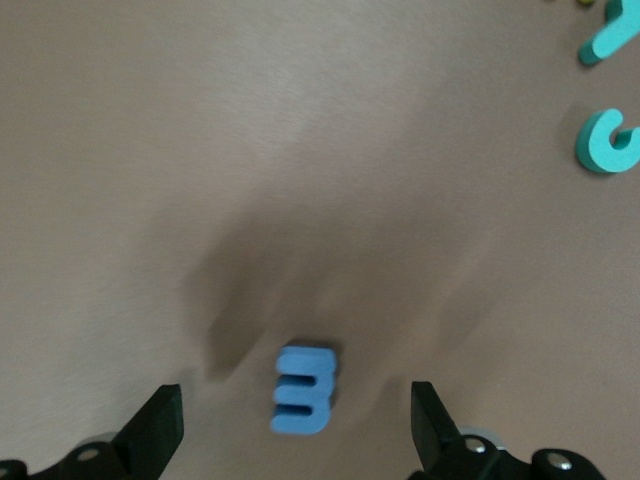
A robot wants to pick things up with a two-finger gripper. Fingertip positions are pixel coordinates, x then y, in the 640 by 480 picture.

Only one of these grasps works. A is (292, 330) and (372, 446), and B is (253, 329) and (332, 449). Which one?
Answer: B

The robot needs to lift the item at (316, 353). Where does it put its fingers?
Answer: [[249, 383], [356, 390]]

